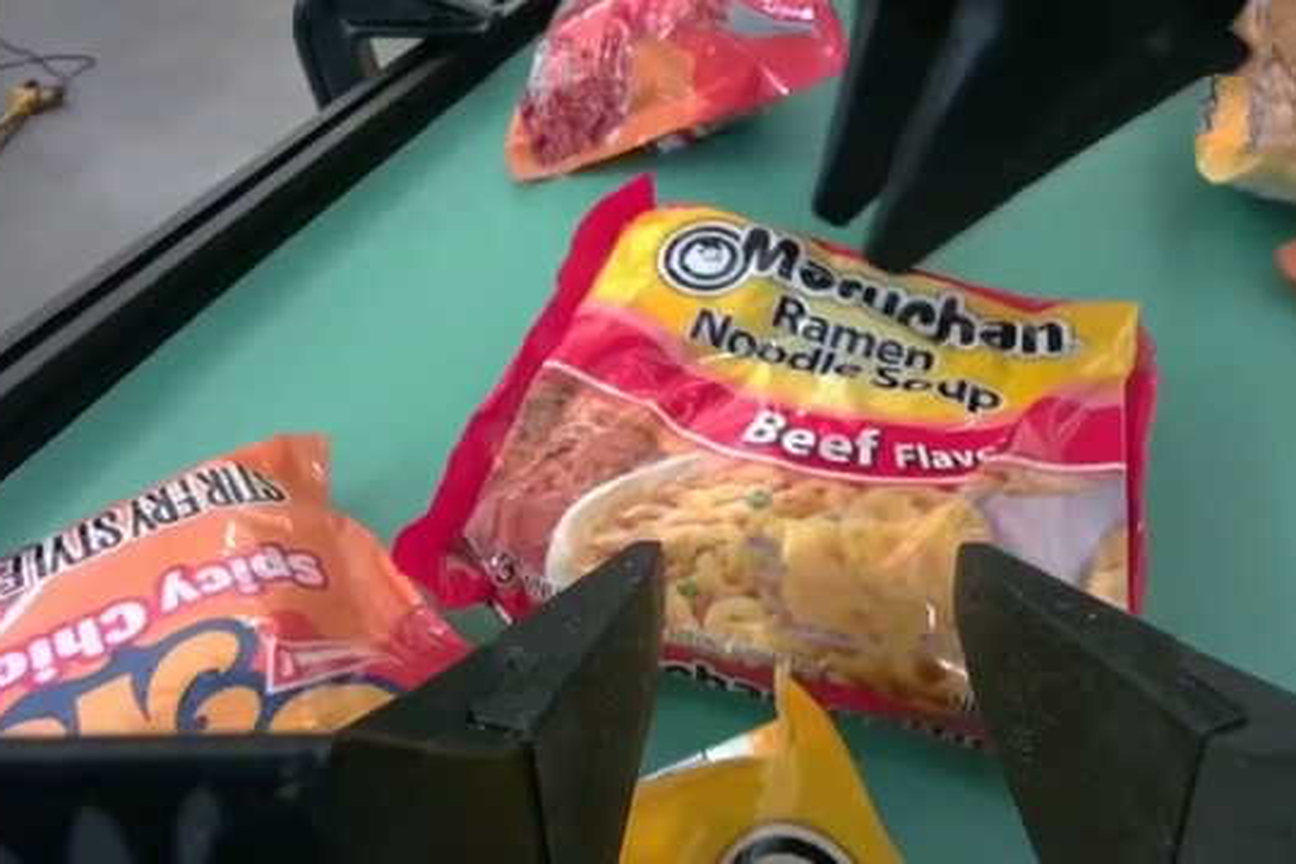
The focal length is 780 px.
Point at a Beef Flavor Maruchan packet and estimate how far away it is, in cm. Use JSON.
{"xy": [807, 469], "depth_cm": 14.3}
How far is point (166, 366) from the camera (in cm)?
21.0
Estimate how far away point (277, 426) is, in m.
0.20
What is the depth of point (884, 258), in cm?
17.9
